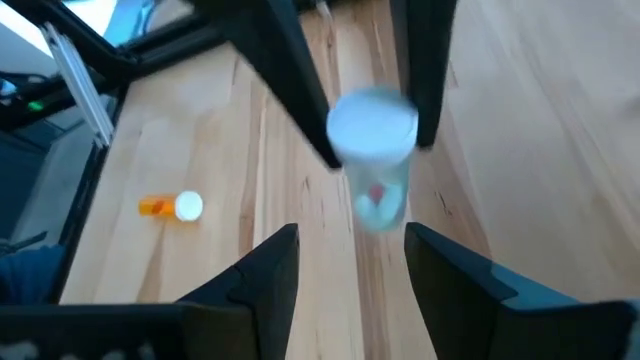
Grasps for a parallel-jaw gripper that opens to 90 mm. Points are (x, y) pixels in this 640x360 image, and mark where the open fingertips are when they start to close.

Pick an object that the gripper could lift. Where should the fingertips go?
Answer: [[179, 228], [206, 188]]

